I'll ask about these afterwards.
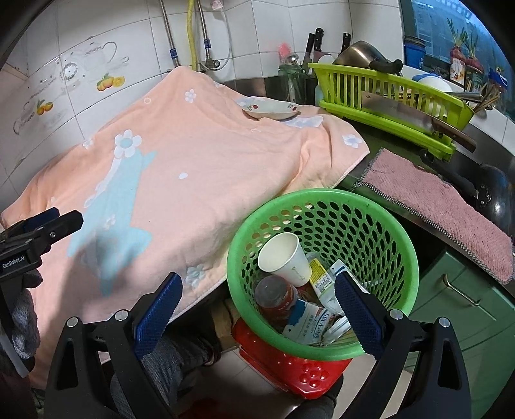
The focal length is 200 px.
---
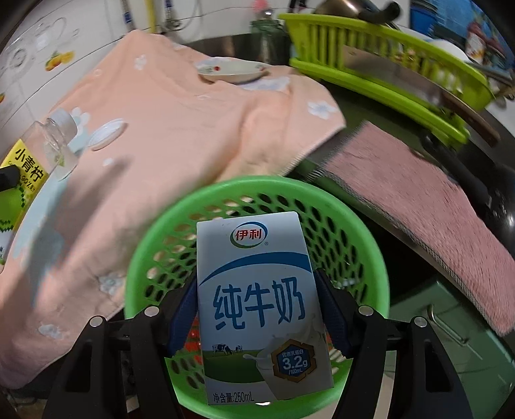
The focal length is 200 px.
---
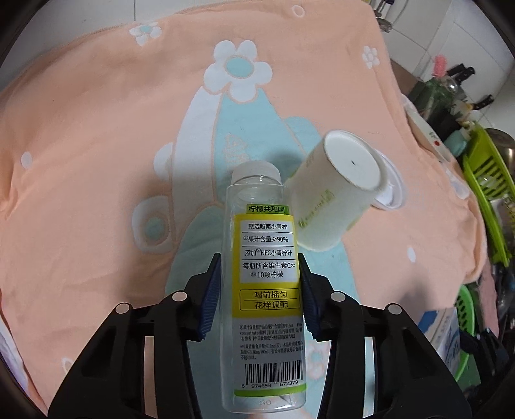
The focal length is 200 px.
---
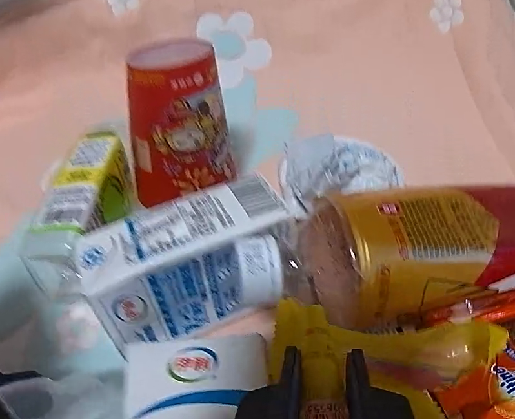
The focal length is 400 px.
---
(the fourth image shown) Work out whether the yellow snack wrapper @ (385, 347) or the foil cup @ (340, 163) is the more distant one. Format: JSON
{"result": "foil cup"}

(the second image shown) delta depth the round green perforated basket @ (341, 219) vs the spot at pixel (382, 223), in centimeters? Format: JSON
{"result_cm": 3.0}

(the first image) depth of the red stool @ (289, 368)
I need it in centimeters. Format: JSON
{"result_cm": 33.6}

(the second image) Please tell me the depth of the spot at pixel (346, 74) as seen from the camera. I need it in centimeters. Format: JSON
{"result_cm": 28.9}

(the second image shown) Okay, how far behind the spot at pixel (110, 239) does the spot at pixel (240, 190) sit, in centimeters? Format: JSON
{"result_cm": 7.3}

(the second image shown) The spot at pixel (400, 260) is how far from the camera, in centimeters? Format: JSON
{"result_cm": 21.1}

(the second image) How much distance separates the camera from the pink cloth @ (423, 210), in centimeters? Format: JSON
{"result_cm": 16.9}

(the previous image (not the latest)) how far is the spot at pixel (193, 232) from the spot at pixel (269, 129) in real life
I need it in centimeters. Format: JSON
{"result_cm": 15.5}

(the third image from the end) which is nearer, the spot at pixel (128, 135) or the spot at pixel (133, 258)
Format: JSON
{"result": "spot at pixel (133, 258)"}

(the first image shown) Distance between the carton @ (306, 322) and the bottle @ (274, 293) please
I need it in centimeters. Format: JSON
{"result_cm": 6.6}

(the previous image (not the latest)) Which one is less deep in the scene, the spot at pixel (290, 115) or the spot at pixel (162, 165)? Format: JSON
{"result": "spot at pixel (162, 165)"}

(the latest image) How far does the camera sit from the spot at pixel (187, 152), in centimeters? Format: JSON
{"result_cm": 24.6}

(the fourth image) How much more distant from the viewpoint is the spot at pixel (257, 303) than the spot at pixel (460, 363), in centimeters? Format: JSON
{"result_cm": 3.8}

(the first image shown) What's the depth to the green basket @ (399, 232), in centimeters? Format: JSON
{"result_cm": 24.5}

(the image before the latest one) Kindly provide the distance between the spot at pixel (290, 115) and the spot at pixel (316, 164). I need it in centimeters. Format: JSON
{"result_cm": 17.4}

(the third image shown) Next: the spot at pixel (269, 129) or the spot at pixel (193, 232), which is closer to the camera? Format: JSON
{"result": "spot at pixel (193, 232)"}

